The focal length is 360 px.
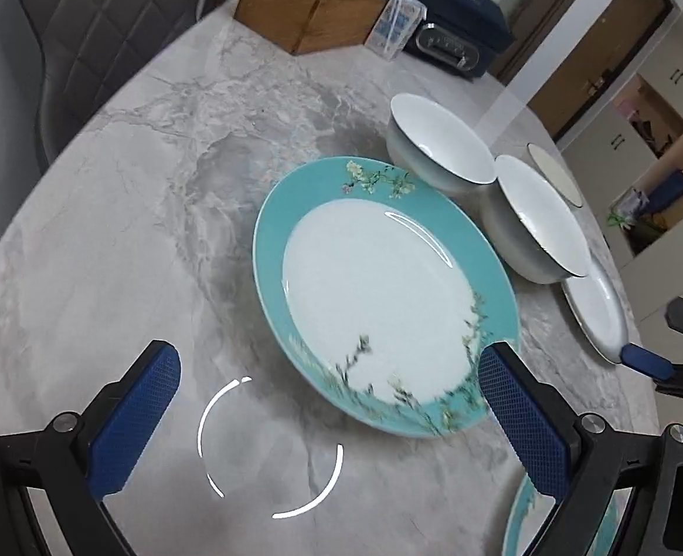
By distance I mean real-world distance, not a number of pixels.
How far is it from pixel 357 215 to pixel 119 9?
611 millimetres

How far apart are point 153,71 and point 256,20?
0.607 ft

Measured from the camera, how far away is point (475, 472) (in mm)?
213

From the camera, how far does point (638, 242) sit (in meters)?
2.03

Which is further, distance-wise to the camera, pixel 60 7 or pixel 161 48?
pixel 161 48

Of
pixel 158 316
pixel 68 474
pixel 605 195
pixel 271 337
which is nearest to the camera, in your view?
pixel 68 474

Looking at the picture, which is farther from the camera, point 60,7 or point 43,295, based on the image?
point 60,7

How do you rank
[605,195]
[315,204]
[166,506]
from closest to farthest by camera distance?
[166,506], [315,204], [605,195]

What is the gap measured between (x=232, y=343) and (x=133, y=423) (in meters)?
0.11

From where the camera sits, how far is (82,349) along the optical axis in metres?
0.15

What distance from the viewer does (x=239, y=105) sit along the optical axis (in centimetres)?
28.9

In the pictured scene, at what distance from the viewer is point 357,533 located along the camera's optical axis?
0.16 meters

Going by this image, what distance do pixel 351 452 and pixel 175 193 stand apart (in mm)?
194

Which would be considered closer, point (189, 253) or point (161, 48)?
point (189, 253)

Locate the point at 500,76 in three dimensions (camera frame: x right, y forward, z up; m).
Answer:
(0.894, 1.622, 1.080)

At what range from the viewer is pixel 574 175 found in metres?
2.71

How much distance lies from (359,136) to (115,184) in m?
0.24

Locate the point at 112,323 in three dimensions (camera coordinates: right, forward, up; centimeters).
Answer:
(-11.8, 16.1, -2.6)

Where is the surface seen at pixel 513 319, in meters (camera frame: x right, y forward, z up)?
(0.135, 0.262, -0.035)

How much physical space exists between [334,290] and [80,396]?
0.17 meters

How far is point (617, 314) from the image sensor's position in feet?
1.40

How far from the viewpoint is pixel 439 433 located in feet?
0.59

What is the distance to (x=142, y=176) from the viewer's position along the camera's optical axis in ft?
0.69
